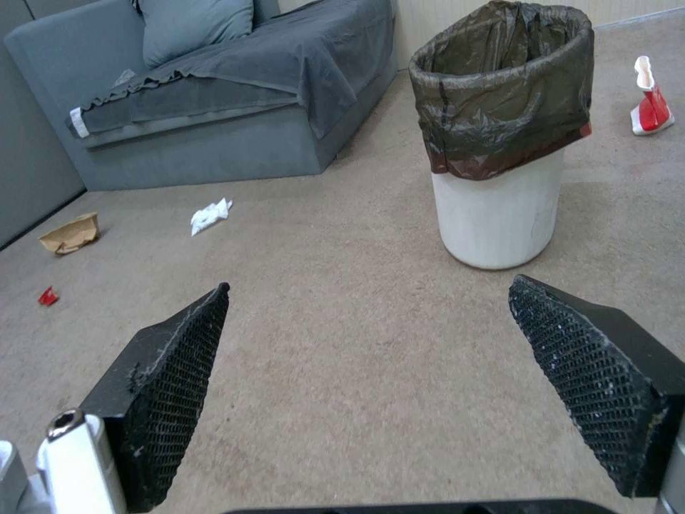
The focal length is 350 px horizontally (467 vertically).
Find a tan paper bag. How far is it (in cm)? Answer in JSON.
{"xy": [69, 232], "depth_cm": 123.2}
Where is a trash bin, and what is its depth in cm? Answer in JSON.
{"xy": [499, 135], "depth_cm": 46.2}
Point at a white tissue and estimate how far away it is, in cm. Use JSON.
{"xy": [210, 215], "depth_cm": 107.7}
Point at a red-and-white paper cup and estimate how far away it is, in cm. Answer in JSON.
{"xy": [649, 103], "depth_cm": 70.9}
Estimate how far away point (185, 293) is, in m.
0.83
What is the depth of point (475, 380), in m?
0.47
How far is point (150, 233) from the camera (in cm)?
113.6
